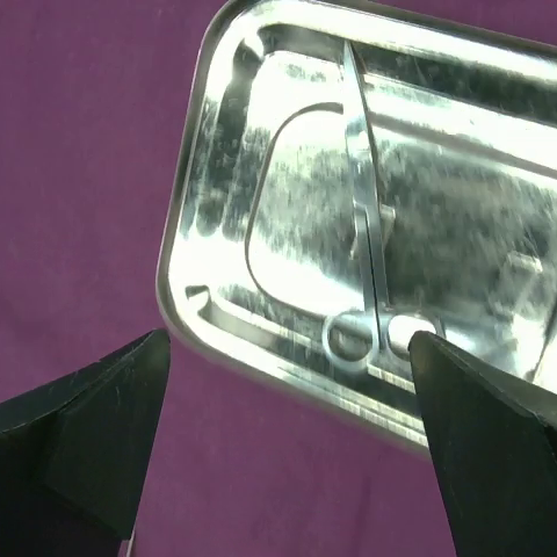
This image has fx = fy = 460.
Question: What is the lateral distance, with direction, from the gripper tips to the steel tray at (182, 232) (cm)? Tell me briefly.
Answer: Looks like 5.2 centimeters to the left.

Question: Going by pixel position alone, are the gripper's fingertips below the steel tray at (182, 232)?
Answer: Yes.

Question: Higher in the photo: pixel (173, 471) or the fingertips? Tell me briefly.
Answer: In the photo, the fingertips appear higher than pixel (173, 471).

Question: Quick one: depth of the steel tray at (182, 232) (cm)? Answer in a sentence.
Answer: The camera is 22.0 centimeters from the steel tray at (182, 232).

